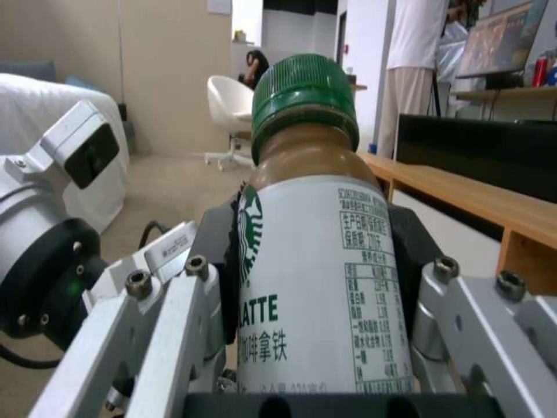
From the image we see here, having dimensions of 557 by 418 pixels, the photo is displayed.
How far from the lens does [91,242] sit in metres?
0.20

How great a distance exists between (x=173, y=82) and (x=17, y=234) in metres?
3.65

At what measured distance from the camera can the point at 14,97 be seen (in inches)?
36.70

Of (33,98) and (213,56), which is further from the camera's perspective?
(213,56)

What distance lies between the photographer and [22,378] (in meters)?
0.69

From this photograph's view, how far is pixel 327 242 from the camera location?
0.08 meters

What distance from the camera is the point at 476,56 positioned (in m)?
2.24

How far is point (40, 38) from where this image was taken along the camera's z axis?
120.78 inches

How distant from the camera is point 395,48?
6.329ft

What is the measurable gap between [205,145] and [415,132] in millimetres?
2796

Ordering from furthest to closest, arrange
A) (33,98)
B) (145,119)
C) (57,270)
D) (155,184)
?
(145,119), (155,184), (33,98), (57,270)

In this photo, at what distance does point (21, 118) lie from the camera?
3.134 feet

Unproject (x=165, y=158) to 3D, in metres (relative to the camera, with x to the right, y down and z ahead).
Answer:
(-1.362, -0.447, 3.381)

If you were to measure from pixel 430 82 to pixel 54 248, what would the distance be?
2.16 metres

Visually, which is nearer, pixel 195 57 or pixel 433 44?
pixel 433 44

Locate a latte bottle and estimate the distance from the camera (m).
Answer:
(317, 262), 0.080 m

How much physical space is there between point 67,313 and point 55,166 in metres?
0.09

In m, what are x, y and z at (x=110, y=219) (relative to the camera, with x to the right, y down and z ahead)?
(-0.934, 0.047, 1.556)
